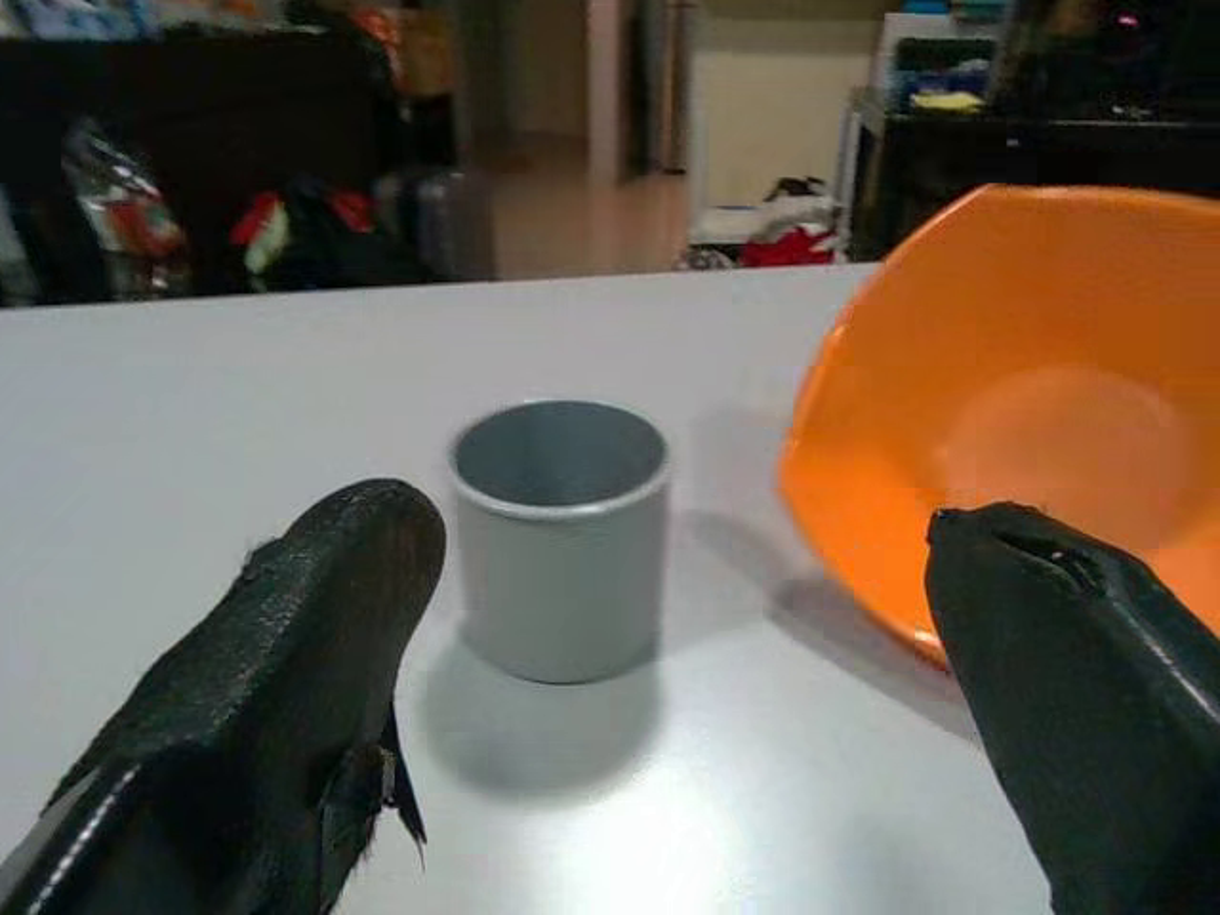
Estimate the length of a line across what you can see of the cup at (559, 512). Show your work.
Actual size ~ 10.4 cm
Opposite edges: (559, 401), (559, 681)
Apparent size = 681 - 401 = 280 px
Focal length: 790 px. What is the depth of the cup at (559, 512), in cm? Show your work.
Depth = focal length * actual size / apparent size = 790 * 10.4 / 280 = 29.3 cm
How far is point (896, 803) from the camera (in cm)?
24.1
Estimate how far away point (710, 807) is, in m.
0.241
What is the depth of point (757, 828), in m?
0.235
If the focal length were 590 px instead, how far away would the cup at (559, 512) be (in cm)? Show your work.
Depth = focal length * actual size / apparent size = 590 * 10.4 / 280 = 21.9 cm
